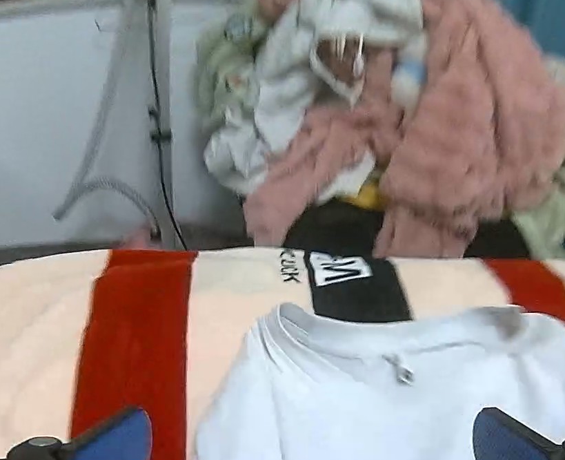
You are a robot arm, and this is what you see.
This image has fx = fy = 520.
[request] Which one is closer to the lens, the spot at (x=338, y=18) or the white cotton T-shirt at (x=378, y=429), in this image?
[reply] white cotton T-shirt at (x=378, y=429)
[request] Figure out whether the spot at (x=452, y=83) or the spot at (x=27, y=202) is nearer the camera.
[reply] spot at (x=452, y=83)
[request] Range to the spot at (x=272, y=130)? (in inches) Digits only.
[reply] 41.6
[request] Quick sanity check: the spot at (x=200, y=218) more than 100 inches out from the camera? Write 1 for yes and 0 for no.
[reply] 0
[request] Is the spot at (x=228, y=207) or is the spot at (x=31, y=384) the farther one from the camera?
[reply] spot at (x=228, y=207)
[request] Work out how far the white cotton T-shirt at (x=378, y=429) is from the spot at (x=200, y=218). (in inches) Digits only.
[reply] 48.9
